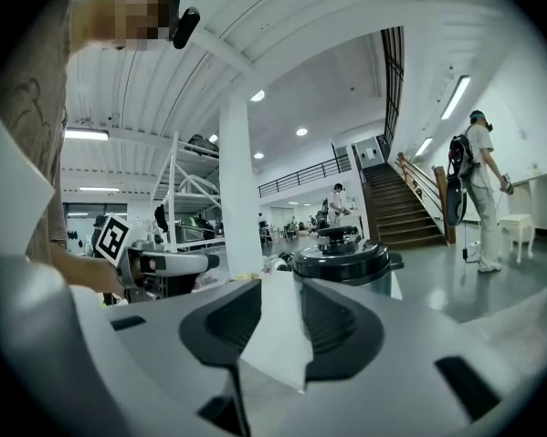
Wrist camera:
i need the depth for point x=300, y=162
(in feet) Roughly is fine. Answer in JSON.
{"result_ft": 23}
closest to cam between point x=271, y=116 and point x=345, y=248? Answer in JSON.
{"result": "point x=345, y=248"}
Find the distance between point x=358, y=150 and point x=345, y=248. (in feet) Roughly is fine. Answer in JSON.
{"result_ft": 25}
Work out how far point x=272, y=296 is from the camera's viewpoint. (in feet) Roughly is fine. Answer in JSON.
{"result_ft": 2}
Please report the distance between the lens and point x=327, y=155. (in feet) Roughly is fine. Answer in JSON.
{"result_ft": 20}
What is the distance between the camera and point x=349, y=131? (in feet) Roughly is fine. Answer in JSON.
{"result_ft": 19}
